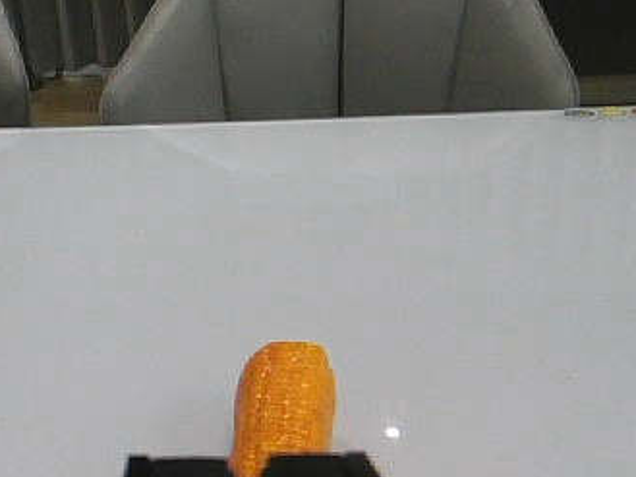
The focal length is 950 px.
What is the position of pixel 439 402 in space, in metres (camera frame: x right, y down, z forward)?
(0.058, 0.079, 0.462)

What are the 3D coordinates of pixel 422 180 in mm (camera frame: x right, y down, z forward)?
(79, -44, 740)

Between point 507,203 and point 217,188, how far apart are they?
0.215 meters

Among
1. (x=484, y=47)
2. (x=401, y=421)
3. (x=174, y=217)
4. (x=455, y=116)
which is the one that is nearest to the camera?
(x=401, y=421)

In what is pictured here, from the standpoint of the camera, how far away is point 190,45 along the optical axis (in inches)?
39.42

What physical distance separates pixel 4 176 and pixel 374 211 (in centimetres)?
30.7

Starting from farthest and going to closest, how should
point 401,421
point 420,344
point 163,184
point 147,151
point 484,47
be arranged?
point 484,47 → point 147,151 → point 163,184 → point 420,344 → point 401,421

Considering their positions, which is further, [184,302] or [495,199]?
[495,199]

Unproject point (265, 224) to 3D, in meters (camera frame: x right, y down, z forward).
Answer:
(-0.037, -0.010, 0.667)

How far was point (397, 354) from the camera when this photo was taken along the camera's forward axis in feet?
1.653

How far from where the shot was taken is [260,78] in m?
1.029

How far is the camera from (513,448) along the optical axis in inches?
16.88

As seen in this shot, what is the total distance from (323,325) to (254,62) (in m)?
0.552

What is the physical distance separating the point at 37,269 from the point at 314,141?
0.999ft

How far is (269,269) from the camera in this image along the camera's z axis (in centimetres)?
59.9

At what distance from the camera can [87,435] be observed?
17.28 inches

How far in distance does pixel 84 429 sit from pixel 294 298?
0.164m

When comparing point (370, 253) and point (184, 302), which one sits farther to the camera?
point (370, 253)

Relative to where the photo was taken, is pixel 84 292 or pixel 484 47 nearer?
pixel 84 292

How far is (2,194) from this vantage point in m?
0.732

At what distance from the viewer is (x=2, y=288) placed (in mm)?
581

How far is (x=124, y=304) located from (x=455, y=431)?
220mm

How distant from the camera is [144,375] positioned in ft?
1.595
